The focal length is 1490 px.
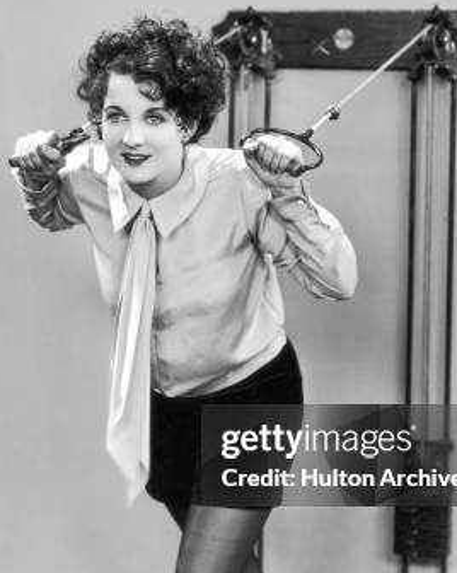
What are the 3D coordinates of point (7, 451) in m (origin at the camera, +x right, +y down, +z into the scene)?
(-0.61, 0.45, 4.11)

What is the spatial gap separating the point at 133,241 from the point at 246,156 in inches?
13.5

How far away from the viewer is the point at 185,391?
10.1 ft

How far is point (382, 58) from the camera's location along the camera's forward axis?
3.57 metres

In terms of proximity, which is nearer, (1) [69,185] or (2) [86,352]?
(1) [69,185]

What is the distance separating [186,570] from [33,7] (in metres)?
1.68

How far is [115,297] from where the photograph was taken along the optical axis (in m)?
3.08

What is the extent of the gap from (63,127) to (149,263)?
3.62 feet

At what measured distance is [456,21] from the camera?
11.4 feet

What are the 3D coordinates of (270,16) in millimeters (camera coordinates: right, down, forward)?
(102, -662, 3661)

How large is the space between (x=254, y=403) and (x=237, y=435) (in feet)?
0.24

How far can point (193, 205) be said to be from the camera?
2972 mm

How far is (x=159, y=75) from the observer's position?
288 cm

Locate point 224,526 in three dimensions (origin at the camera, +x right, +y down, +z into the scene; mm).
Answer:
(-9, 477, 2974)

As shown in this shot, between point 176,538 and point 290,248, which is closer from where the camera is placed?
point 290,248

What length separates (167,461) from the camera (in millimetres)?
3127

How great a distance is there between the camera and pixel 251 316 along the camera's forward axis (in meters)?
3.06

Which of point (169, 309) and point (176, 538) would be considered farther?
point (176, 538)

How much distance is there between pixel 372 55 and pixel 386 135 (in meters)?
0.19

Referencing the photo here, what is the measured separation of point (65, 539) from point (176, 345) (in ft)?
4.14

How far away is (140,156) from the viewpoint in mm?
2900
